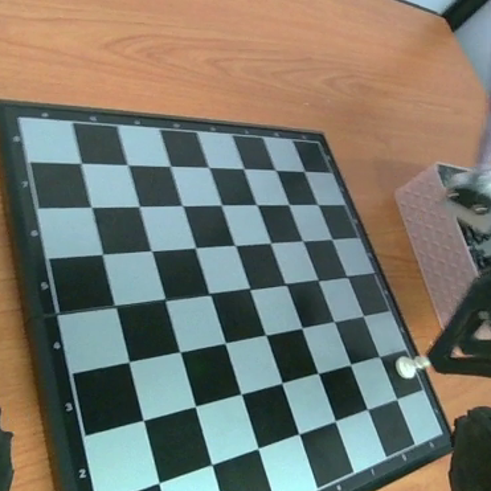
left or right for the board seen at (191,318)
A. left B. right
A.
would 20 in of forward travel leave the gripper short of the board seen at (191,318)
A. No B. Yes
A.
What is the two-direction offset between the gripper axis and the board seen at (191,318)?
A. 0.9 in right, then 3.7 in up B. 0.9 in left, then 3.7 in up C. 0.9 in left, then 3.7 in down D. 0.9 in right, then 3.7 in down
C.
